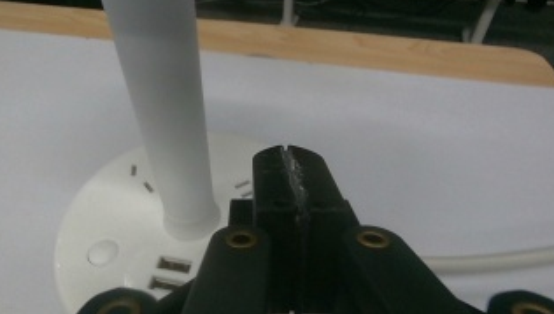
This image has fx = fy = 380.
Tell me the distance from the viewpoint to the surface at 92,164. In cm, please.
Its depth is about 22.2 cm.
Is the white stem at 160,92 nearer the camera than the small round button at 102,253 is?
yes
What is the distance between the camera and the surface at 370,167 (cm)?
The depth is 23.1 cm.
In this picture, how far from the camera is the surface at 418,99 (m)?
The camera is 0.281 m from the surface at 418,99.
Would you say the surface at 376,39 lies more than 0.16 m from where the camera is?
yes
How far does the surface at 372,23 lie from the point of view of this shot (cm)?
About 171.1 cm from the camera.
